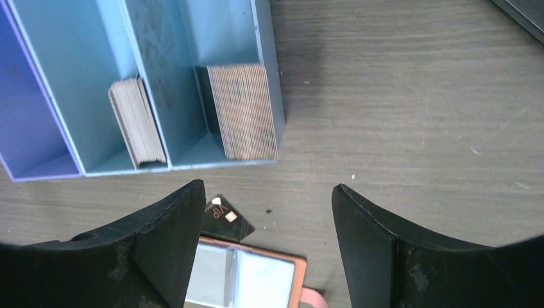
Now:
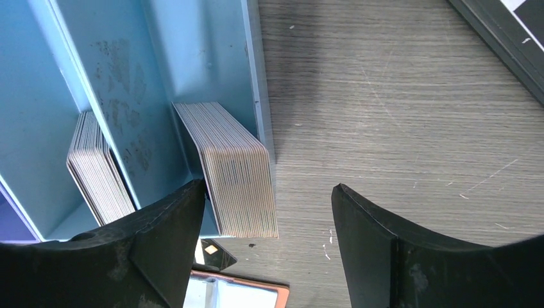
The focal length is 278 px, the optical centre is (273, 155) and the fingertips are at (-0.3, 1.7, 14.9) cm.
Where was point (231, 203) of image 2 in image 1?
[236, 126]
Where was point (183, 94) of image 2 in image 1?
[205, 59]
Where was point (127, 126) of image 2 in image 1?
[156, 65]
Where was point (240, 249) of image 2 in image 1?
[258, 216]
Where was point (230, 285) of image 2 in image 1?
[249, 256]
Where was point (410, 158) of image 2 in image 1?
[415, 111]
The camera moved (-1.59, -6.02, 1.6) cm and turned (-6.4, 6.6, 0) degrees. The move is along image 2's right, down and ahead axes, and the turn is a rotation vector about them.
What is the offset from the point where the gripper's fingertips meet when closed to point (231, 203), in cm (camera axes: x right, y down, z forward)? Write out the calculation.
In image 1: (236, 126)
Lens distortion: small
Without the rotation = (236, 126) rotated by (6.4, -6.6, 0) degrees = (202, 93)
Shift in y = 93 - 203 = -110 px
Pixels from centre = 93 - 155 = -62 px
Depth = (focal length · move down - pixels from centre · move ahead) / shift = (278 · (-6.02) - (-62) · 1.6) / (-110) = (-1673.56 - (-99.2)) / (-110) = -1574.36 / (-110) = 14.3 cm
Right of the camera = (x - centre x) · depth / focal length = (231 - 273) · 14.3 / 278 = -2.2 cm
Down from the camera = (y - centre y) · depth / focal length = (203 - 155) · 14.3 / 278 = 2.5 cm
From the fingertips = (right, down, depth) - fingertips = (-2.2, 2.5, 14.3) - (-0.3, 1.7, 14.9) = (-1.9, 0.8, -0.6) cm
Is that point where the fingertips would close? yes
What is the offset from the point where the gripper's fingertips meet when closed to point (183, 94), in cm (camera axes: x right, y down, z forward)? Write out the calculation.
In image 1: (205, 59)
Lens distortion: small
Without the rotation = (205, 59) rotated by (6.4, -6.6, 0) degrees = (166, 18)
Shift in y = 18 - 94 = -76 px
Pixels from centre = 18 - 155 = -137 px
Depth = (focal length · move down - pixels from centre · move ahead) / shift = (278 · (-6.02) - (-137) · 1.6) / (-76) = (-1673.56 - (-219.2)) / (-76) = -1454.36 / (-76) = 19.1 cm
Right of the camera = (x - centre x) · depth / focal length = (183 - 273) · 19.1 / 278 = -6.2 cm
Down from the camera = (y - centre y) · depth / focal length = (94 - 155) · 19.1 / 278 = -4.2 cm
From the fingertips = (right, down, depth) - fingertips = (-6.2, -4.2, 19.1) - (-0.3, 1.7, 14.9) = (-5.9, -5.9, 4.2) cm
Is that point where the fingertips would close? no
